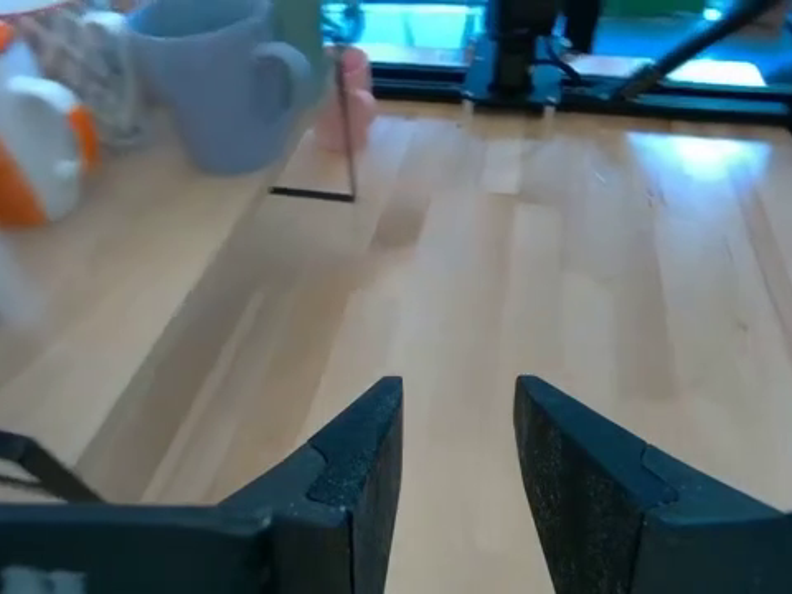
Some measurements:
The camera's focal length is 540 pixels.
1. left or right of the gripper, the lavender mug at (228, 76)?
Left, that's it.
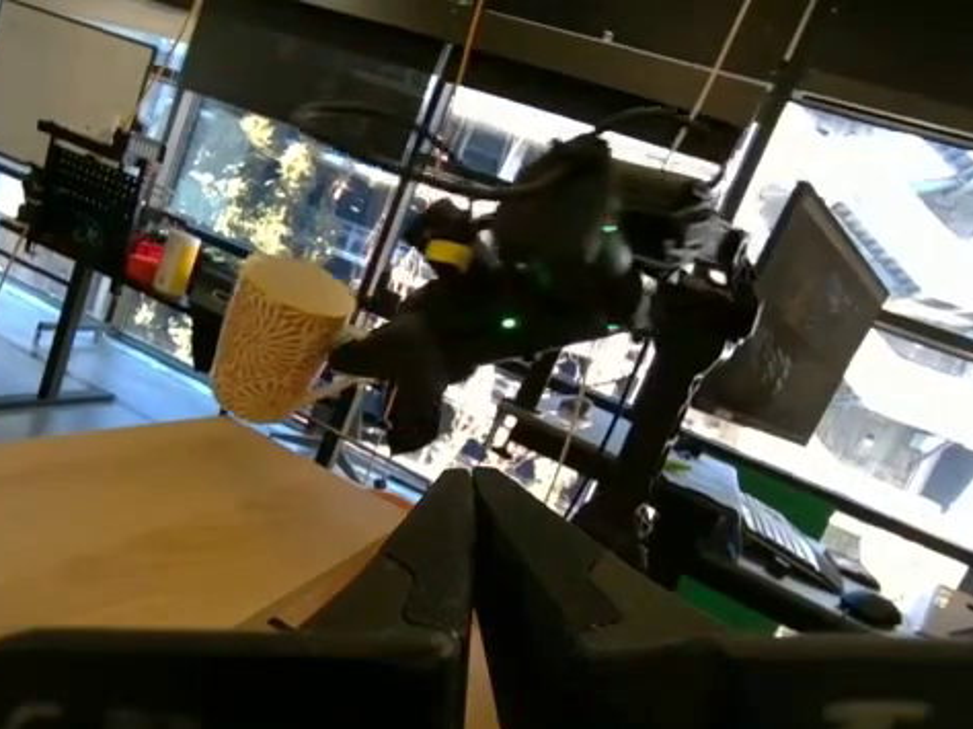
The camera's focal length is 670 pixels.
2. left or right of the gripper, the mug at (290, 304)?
Left, that's it.
